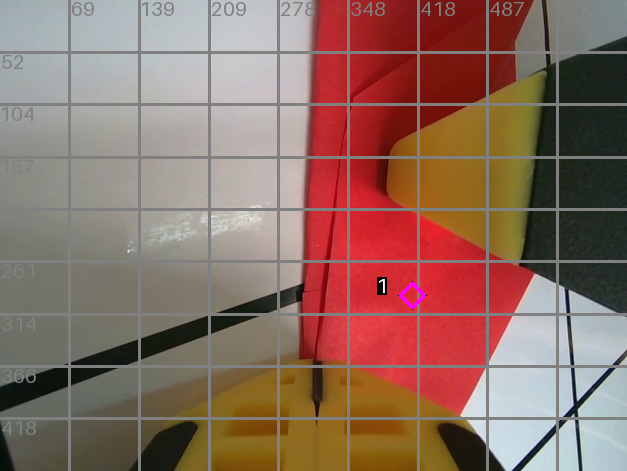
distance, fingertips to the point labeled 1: 4 cm.
